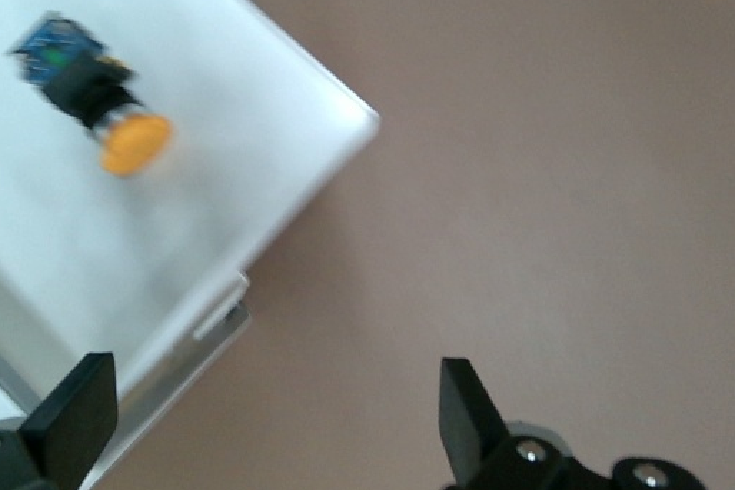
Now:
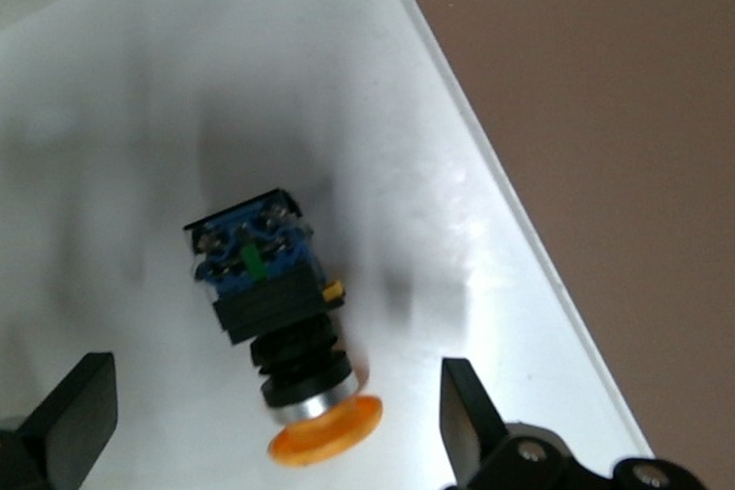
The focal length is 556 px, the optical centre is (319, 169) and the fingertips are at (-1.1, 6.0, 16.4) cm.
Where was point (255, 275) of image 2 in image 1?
[59, 65]
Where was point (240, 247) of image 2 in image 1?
[41, 52]
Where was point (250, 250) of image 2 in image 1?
[50, 52]
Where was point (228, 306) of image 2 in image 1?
[50, 88]
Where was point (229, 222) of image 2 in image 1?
[30, 41]
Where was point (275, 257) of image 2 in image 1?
[65, 51]
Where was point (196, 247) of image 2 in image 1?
[20, 63]
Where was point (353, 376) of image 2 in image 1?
[138, 105]
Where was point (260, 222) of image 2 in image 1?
[49, 33]
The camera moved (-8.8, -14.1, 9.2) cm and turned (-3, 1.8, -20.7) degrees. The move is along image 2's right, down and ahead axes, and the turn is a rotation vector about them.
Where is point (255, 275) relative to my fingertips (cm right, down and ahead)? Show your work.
In image 1: (59, 65)
Lens distortion: small
Without the rotation = (59, 65) rotated by (3, -1.8, 20.7) degrees = (94, -58)
Disparity in y = -58 - 275 = -333 px
Pixels from centre = -58 - 169 = -227 px
Depth = (focal length · move down - pixels from centre · move ahead) / disparity = (556 · (-14.1) - (-227) · 9.2) / (-333) = (-7839.6 - (-2088.4)) / (-333) = -5751.2 / (-333) = 17.3 cm
Right of the camera = (x - centre x) · depth / focal length = (255 - 319) · 17.3 / 556 = -2.0 cm
Down from the camera = (y - centre y) · depth / focal length = (275 - 169) · 17.3 / 556 = 3.3 cm
From the fingertips = (right, down, depth) - fingertips = (-2.0, 3.3, 17.3) - (-1.1, 6.0, 16.4) = (-0.9, -2.7, 0.9) cm
Is that point where the fingertips would close? no
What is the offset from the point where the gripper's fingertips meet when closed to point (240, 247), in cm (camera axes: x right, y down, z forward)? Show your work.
In image 1: (41, 52)
Lens distortion: small
Without the rotation = (41, 52) rotated by (3, -1.8, 20.7) degrees = (81, -78)
Disparity in y = -78 - 247 = -325 px
Pixels from centre = -78 - 169 = -247 px
Depth = (focal length · move down - pixels from centre · move ahead) / disparity = (556 · (-14.1) - (-247) · 9.2) / (-325) = (-7839.6 - (-2272.4)) / (-325) = -5567.2 / (-325) = 17.1 cm
Right of the camera = (x - centre x) · depth / focal length = (240 - 319) · 17.1 / 556 = -2.4 cm
Down from the camera = (y - centre y) · depth / focal length = (247 - 169) · 17.1 / 556 = 2.4 cm
From the fingertips = (right, down, depth) - fingertips = (-2.4, 2.4, 17.1) - (-1.1, 6.0, 16.4) = (-1.3, -3.6, 0.7) cm
Is that point where the fingertips would close? no
